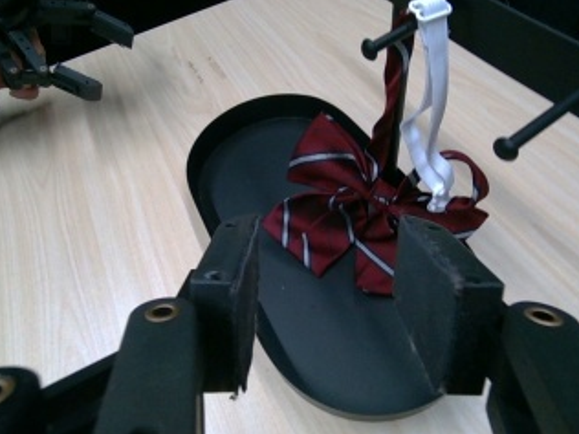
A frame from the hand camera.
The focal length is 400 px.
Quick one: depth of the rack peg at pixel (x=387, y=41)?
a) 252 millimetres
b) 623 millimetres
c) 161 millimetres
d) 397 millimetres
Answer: c
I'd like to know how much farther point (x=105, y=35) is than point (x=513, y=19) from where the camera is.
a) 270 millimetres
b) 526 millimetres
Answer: a
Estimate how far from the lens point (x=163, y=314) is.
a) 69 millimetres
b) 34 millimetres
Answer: a
